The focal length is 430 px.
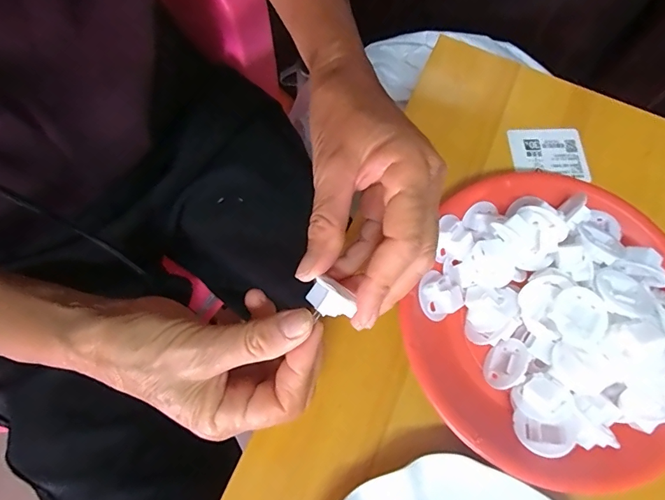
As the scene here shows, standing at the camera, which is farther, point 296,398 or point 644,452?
point 644,452

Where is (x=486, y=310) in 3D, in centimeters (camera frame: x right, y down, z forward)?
(9.6, 3.8, 26.8)

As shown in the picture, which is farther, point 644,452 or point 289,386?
point 644,452

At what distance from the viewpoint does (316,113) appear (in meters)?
0.23

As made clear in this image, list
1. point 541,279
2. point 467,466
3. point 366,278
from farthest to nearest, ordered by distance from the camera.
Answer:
point 541,279 → point 467,466 → point 366,278

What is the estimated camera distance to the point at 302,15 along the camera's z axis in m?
0.27

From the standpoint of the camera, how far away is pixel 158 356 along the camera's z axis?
0.21 meters

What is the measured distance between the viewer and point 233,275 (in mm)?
396

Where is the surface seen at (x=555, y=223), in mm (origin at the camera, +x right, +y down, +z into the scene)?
(138, -16, 265)

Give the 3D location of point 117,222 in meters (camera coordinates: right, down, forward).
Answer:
(-0.187, -0.024, 0.372)

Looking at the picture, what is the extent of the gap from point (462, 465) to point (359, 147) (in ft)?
0.61

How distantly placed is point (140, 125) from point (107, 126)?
2.8 cm

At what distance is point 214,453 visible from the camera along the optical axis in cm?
37.3

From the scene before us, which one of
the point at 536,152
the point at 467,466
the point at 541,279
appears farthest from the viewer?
the point at 536,152

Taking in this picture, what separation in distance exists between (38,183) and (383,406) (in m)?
0.28

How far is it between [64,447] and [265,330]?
0.835ft

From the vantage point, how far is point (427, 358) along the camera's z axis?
26.0cm

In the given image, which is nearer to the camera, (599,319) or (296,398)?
(296,398)

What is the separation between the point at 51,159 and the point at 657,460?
0.42m

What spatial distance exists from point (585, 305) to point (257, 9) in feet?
1.29

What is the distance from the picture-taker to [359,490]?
0.24 meters

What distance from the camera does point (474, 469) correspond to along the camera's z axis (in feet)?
0.79

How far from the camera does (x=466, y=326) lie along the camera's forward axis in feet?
0.92
